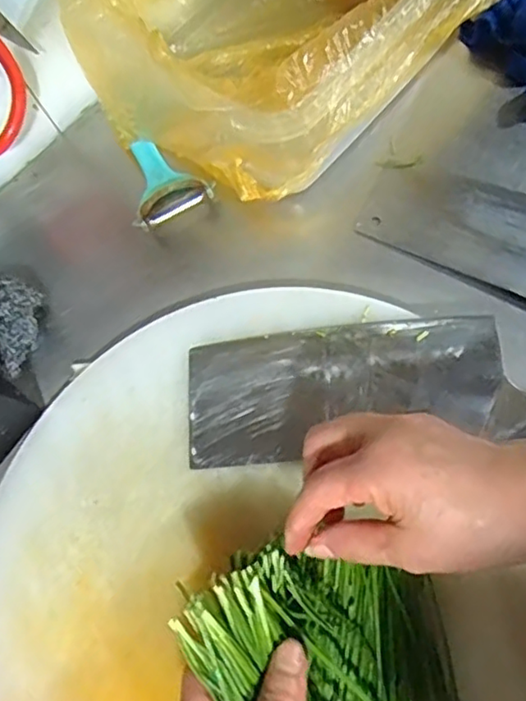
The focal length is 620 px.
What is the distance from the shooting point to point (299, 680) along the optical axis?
0.300 m

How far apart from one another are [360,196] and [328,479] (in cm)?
25.2

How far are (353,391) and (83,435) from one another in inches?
7.03

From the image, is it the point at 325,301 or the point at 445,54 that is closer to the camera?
the point at 325,301

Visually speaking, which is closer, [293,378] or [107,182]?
[293,378]

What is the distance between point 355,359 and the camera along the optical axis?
40.0cm

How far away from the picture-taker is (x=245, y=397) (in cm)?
40.6

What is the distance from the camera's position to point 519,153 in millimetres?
448

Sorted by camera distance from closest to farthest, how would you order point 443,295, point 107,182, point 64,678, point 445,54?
point 64,678
point 443,295
point 445,54
point 107,182

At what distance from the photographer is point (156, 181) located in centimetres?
48.3

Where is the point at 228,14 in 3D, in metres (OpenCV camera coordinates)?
(-0.030, -0.290, 0.506)

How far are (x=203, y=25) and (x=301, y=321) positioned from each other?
28.8 centimetres

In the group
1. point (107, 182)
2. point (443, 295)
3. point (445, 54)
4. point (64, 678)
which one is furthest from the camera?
point (107, 182)

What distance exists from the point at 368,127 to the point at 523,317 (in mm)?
186

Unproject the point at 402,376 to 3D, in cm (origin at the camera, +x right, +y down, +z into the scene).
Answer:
(8.9, 1.5, 39.0)

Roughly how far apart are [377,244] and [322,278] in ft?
0.159

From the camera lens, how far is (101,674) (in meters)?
0.372

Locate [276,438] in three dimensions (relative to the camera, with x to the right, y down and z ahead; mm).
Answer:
(9, 54, 394)

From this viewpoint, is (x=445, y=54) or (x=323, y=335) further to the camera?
(x=445, y=54)

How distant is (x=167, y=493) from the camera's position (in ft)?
1.294

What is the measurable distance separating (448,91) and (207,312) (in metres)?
0.267

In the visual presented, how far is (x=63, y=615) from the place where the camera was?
0.383 metres

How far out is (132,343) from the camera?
0.435 metres
